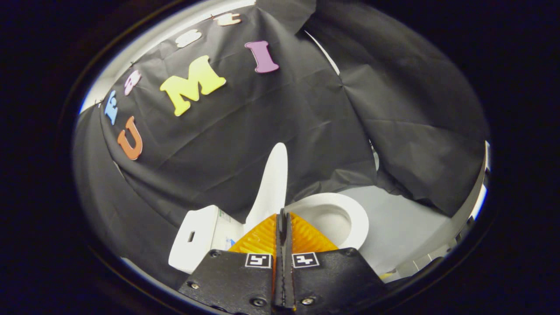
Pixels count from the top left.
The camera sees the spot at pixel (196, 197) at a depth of 37.9 in.
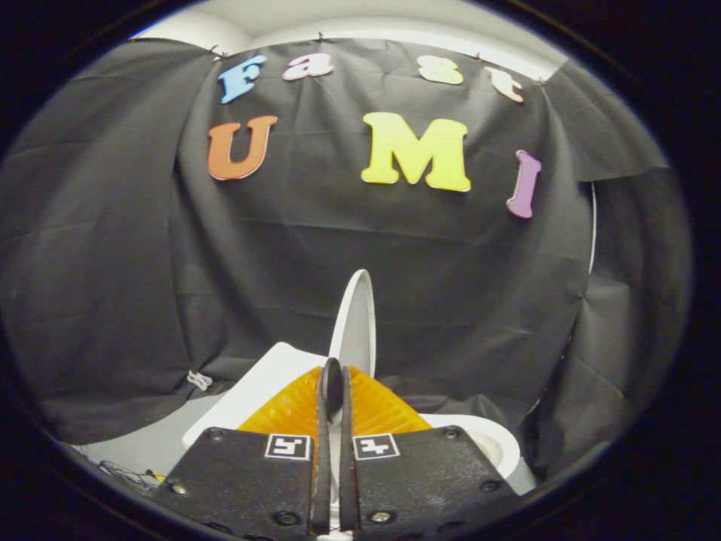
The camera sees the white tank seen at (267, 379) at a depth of 15.1 in.
